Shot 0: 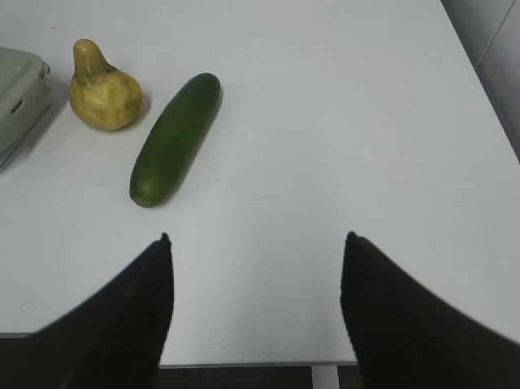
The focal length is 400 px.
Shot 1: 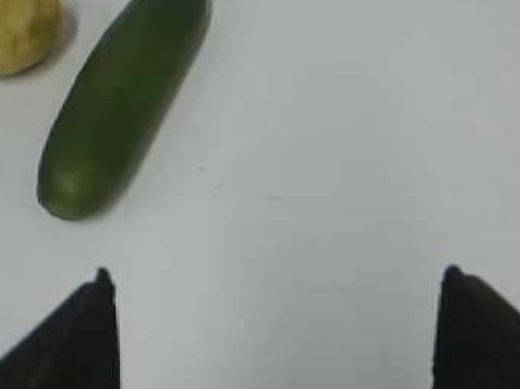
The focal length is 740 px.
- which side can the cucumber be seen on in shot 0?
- left
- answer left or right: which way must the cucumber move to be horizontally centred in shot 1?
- right
